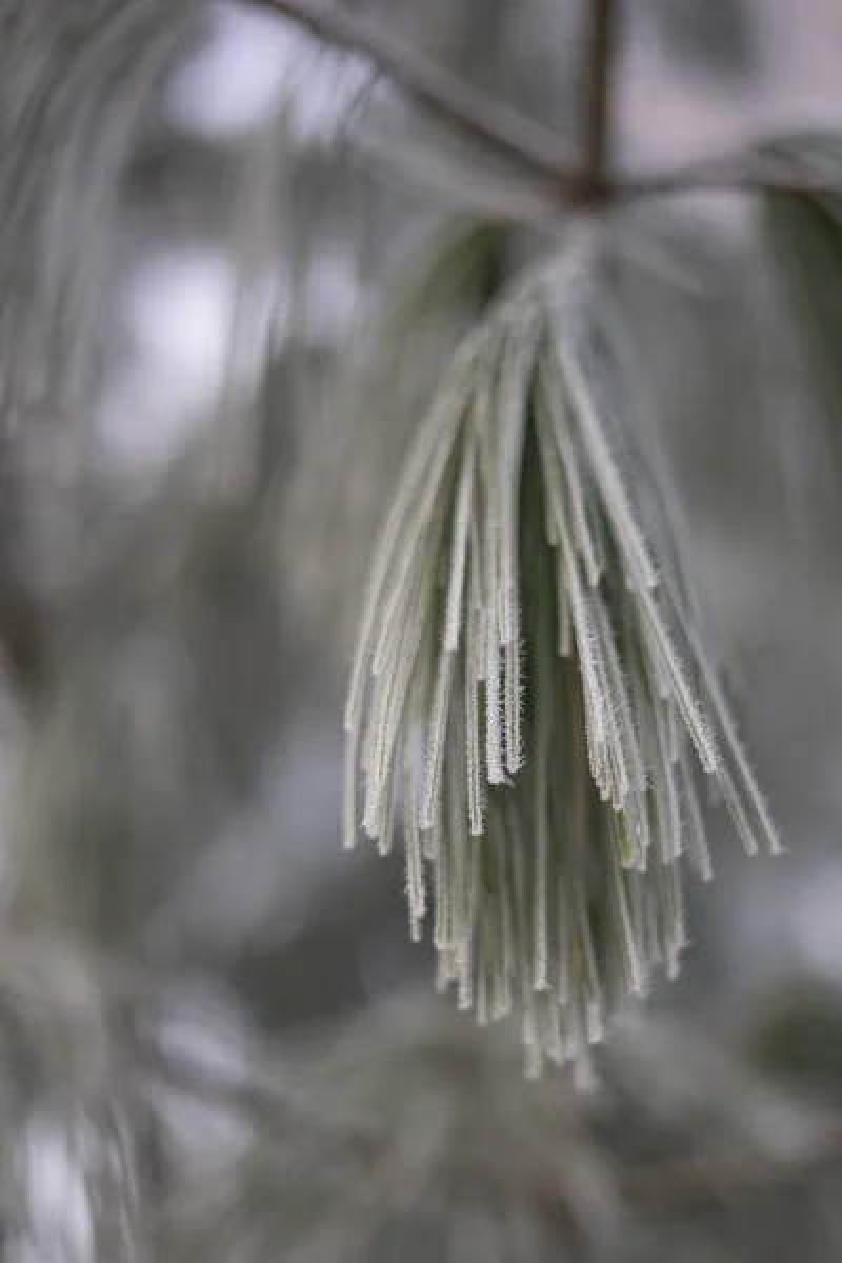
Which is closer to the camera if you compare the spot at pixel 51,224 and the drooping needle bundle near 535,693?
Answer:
the drooping needle bundle near 535,693
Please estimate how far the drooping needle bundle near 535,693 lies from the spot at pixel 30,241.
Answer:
0.128m
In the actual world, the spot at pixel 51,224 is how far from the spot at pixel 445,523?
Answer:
0.103m
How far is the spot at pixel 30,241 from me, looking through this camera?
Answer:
0.353m
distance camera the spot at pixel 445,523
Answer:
0.289m
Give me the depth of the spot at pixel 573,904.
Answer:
0.291m
